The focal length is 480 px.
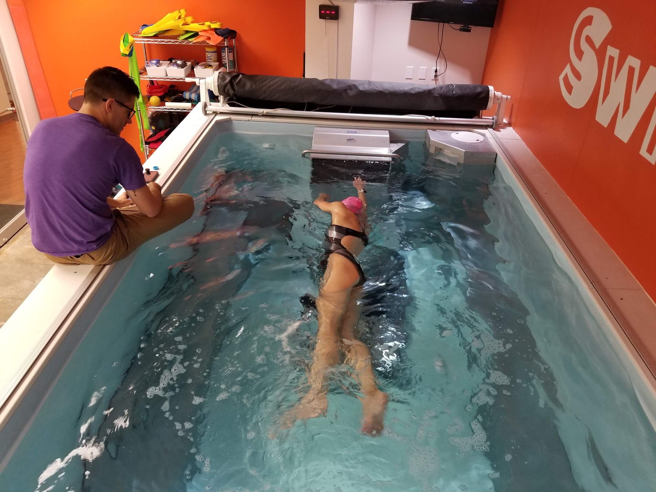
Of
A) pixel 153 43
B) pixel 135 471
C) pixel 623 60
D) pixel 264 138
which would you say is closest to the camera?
pixel 135 471

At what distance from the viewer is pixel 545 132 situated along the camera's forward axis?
9.59ft

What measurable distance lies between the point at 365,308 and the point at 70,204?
118 cm

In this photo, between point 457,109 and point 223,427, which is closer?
point 223,427

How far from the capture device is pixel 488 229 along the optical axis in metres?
2.61

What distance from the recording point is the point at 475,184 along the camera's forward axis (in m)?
3.03

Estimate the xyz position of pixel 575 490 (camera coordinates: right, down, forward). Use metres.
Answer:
(0.75, 0.74, 1.44)

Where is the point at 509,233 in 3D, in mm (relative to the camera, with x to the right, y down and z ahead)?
(962, -67, 2525)

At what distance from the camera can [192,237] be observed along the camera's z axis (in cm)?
237

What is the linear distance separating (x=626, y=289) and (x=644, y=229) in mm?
246

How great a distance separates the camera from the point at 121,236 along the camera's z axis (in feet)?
6.14

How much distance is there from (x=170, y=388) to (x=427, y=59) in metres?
3.96

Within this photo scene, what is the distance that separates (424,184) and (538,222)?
83cm

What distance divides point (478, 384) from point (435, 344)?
9.2 inches

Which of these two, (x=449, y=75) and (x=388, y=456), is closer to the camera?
(x=388, y=456)

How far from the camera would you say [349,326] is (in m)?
1.88

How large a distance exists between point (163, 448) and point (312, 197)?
170 centimetres

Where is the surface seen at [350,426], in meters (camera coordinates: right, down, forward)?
(0.07, 0.58, 1.54)

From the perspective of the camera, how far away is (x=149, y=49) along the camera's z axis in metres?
4.60

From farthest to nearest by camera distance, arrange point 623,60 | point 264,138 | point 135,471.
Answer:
point 264,138 > point 623,60 > point 135,471

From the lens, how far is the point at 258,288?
2.12 metres

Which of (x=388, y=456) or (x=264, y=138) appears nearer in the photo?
(x=388, y=456)

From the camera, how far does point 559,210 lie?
2.41m
